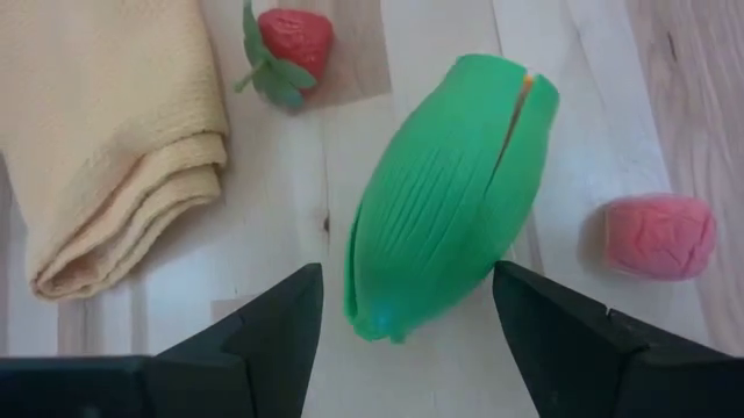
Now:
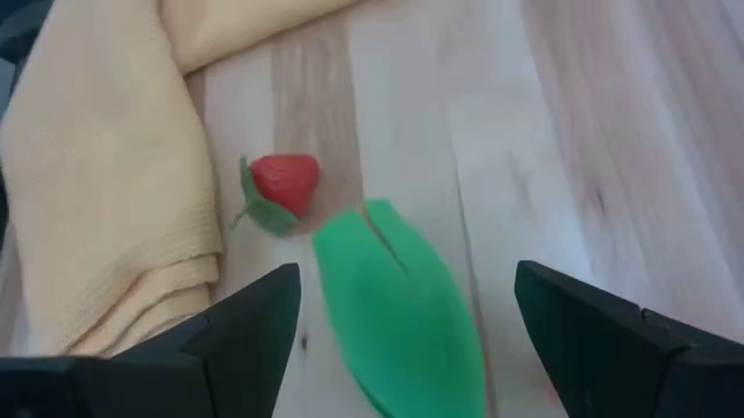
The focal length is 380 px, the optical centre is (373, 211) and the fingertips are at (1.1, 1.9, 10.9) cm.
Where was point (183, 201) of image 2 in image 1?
[179, 70]
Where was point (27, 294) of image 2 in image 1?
[13, 179]
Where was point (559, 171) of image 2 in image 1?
[622, 15]
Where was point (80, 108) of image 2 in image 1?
out of view
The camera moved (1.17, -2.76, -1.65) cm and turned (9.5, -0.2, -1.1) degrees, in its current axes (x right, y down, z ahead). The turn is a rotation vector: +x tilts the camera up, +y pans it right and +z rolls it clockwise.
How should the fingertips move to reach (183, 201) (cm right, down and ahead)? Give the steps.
Match in image 1: (179, 70)
Lens distortion: small
Corrected for the turn = (179, 70) rotated by (-9.5, 0.2, 1.1) degrees = (192, 135)
Shift in y = 135 - 201 = -66 px
Pixels from centre = 135 - 211 = -76 px
Depth = (focal length * move down - pixels from centre * move ahead) / shift = (380 * (-2.76) - (-76) * (-1.65)) / (-66) = (-1048.8 - 125.4) / (-66) = -1174.2 / (-66) = 17.8 cm
Right of the camera ≈ -9.0 cm
Down from the camera ≈ -0.5 cm
From the fingertips = (right, down, depth) - fingertips = (-9.0, -0.5, 17.8) - (1.1, 1.9, 10.9) = (-10.1, -2.4, 6.9) cm
Would closing now pinch that exact spot? no
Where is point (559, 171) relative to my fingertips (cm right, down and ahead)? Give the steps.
Match in image 1: (622, 15)
Lens distortion: small
Corrected for the turn = (622, 15) rotated by (-9.5, 0.2, 1.1) degrees = (610, 93)
Shift in y = 93 - 171 = -78 px
Pixels from centre = 93 - 211 = -118 px
Depth = (focal length * move down - pixels from centre * move ahead) / shift = (380 * (-2.76) - (-118) * (-1.65)) / (-78) = (-1048.8 - 194.7) / (-78) = -1243.5 / (-78) = 15.9 cm
Right of the camera = (x - centre x) * depth / focal length = (559 - 373) * 15.9 / 380 = 7.8 cm
Down from the camera = (y - centre y) * depth / focal length = (171 - 211) * 15.9 / 380 = -1.7 cm
From the fingertips = (right, down, depth) - fingertips = (7.8, -1.7, 15.9) - (1.1, 1.9, 10.9) = (6.7, -3.6, 5.0) cm
Would closing now pinch that exact spot? no
